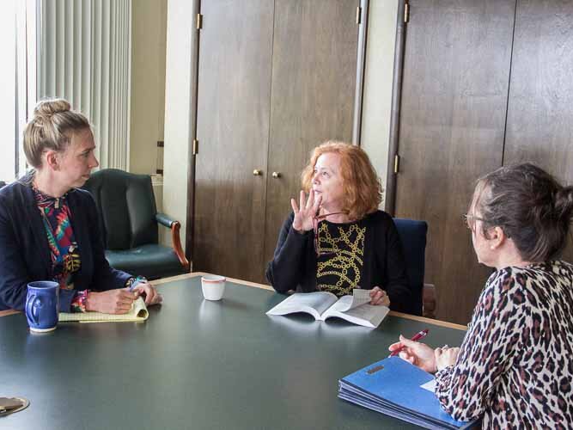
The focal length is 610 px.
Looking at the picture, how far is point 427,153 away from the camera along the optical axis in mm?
3288

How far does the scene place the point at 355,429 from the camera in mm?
1055

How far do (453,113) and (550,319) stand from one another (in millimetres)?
2328

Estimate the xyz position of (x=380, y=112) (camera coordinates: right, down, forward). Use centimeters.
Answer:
(54, -58, 345)

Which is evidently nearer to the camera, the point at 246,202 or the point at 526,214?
the point at 526,214

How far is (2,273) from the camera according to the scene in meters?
1.67

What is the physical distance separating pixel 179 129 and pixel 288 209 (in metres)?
1.06

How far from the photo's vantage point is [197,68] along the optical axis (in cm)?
413

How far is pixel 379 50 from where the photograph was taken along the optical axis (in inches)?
135

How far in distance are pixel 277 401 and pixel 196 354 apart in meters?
0.29

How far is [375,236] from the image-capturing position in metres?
2.15

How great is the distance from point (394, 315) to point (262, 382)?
706mm

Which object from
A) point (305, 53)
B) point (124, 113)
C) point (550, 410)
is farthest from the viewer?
point (124, 113)

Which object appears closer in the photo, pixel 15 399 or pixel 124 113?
pixel 15 399

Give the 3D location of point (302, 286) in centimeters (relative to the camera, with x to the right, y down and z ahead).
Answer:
(6, 25, 214)

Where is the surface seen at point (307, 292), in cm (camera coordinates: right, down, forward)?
(7, 26, 204)

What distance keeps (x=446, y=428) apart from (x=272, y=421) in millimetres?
309

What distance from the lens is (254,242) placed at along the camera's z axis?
157 inches

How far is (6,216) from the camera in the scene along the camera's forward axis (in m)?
1.74

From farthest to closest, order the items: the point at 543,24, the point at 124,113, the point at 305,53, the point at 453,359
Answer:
the point at 124,113, the point at 305,53, the point at 543,24, the point at 453,359

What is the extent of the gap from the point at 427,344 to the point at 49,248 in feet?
3.71

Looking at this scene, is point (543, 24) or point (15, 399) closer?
point (15, 399)

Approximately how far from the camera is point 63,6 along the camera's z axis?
12.5 ft
